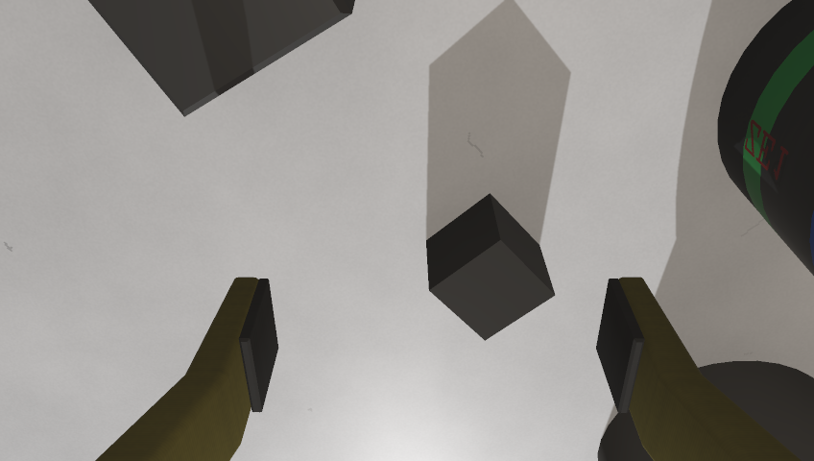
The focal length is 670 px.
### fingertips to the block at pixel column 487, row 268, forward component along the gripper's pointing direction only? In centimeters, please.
2.8 cm ahead.

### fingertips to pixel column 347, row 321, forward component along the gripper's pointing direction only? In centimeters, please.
5.1 cm ahead.

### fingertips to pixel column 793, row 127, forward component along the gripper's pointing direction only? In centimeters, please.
2.1 cm ahead.

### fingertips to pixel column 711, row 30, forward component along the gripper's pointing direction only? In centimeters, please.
5.1 cm ahead.

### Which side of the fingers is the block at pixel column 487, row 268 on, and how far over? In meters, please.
About 0.013 m to the right, I think.

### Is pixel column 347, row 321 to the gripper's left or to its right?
For pixel column 347, row 321, it's left.

